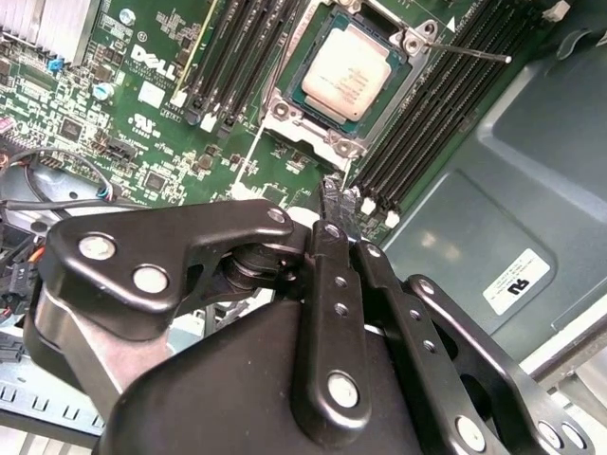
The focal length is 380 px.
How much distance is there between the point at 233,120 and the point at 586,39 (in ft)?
0.65

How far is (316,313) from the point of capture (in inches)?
3.20

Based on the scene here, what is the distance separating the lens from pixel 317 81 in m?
0.22

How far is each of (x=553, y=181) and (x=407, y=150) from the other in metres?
0.09

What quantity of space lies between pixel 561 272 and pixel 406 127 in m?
0.13

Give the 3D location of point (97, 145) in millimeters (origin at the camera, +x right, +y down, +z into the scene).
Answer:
(-131, -51, 238)

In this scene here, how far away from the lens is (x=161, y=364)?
63mm

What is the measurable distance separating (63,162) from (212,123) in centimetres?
11.0

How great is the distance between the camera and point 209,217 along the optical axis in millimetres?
100

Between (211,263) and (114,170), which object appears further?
(114,170)

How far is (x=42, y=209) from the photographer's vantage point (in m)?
0.24

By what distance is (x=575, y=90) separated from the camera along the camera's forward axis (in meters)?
0.19

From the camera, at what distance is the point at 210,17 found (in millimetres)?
206

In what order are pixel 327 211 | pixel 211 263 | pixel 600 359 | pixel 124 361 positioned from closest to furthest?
pixel 124 361
pixel 211 263
pixel 327 211
pixel 600 359

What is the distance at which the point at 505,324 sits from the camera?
162mm

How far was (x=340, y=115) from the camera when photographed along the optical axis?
0.756 feet

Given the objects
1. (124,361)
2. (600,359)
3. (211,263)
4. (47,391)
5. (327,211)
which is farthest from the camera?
(600,359)

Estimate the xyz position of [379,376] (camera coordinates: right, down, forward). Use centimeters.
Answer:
(1.7, 3.3, 8.1)

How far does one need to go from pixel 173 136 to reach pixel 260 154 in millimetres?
56

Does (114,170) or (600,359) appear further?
(600,359)

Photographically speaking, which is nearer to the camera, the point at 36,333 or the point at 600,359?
the point at 36,333

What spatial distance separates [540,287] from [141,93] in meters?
0.23

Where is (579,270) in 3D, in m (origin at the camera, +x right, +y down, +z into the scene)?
(0.107, 0.018, 0.143)
